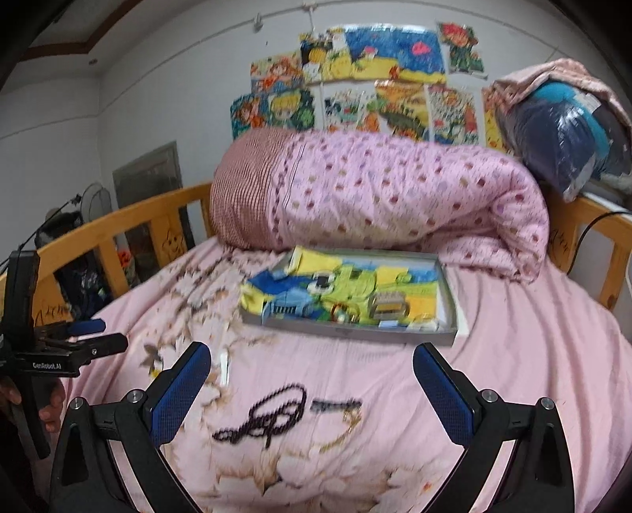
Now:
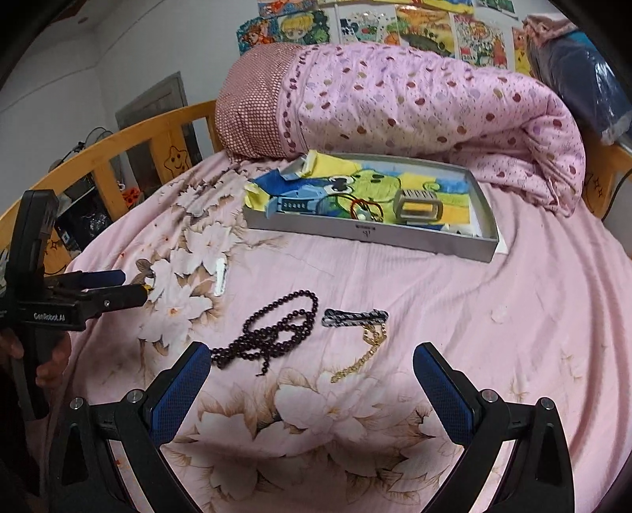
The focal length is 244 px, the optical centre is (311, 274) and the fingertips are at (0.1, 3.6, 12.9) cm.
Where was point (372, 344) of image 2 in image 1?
[350, 424]
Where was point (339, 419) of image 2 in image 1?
[326, 478]
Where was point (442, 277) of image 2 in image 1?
[407, 368]
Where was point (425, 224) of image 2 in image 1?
[393, 324]
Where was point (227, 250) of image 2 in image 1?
[228, 345]
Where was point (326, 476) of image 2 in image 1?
out of view
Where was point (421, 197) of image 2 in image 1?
[392, 298]
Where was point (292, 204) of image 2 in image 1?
[282, 308]
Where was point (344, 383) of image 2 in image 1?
[329, 453]
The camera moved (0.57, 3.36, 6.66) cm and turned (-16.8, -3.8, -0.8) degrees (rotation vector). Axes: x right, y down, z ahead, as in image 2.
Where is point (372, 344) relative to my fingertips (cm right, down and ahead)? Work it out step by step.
Match in image 1: (350, 424)
Lens distortion: too large to triangulate
Depth by eye ≈ 18.9 cm
Right of the camera ≈ 5.0 cm
Down from the camera ≈ 5.7 cm
From the fingertips = (right, down, depth) − fingertips = (5.0, 5.7, 18.9) − (0.1, 3.6, 12.9) = (4.9, 2.1, 6.0) cm
Is that point where the fingertips would close? no
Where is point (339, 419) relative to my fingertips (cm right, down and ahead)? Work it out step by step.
Match in image 1: (326, 478)
Lens distortion: too large to triangulate
Depth by eye ≈ 14.6 cm
Right of the camera ≈ 1.9 cm
Down from the camera ≈ 10.0 cm
From the fingertips = (right, down, depth) − fingertips = (1.9, 10.0, 14.6) − (0.1, 3.6, 12.9) = (1.8, 6.4, 1.7) cm
Is that point where the fingertips would close? no
